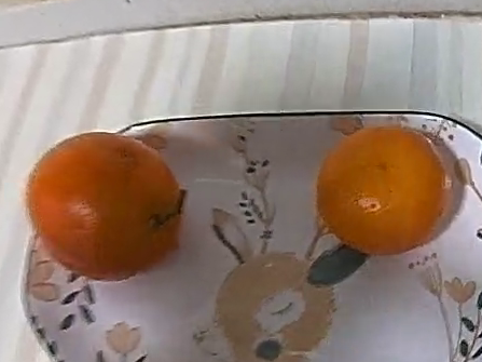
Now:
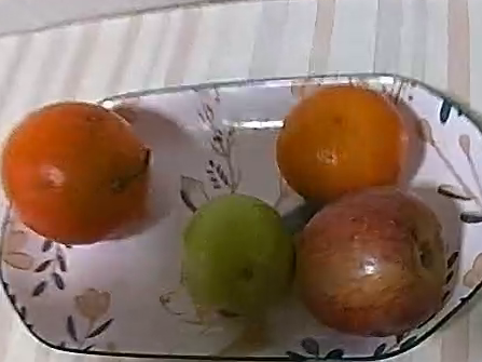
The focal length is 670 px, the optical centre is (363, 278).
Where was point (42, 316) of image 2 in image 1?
[72, 351]
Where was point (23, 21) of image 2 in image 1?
[41, 31]
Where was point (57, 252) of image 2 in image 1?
[85, 284]
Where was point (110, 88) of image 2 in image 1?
[135, 106]
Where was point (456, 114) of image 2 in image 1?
out of view
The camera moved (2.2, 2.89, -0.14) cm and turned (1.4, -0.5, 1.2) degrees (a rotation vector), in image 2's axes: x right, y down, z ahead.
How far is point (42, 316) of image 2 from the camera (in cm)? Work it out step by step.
Same point in image 1: (72, 351)
Lens distortion: too large to triangulate
Depth ≈ 32.3 cm
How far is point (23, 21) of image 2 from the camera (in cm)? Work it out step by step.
Same point in image 1: (41, 31)
Lens distortion: too large to triangulate
Depth ≈ 43.0 cm
